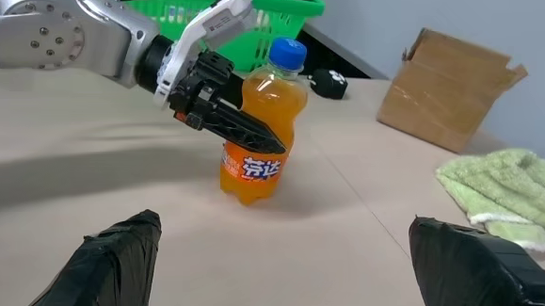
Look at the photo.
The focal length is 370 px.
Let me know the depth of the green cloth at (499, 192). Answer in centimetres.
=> 41.2
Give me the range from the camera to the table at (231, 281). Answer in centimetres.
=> 28.9
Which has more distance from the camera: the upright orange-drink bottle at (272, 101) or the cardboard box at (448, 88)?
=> cardboard box
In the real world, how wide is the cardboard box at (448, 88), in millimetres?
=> 131
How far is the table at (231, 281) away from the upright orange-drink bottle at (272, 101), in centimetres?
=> 14.8
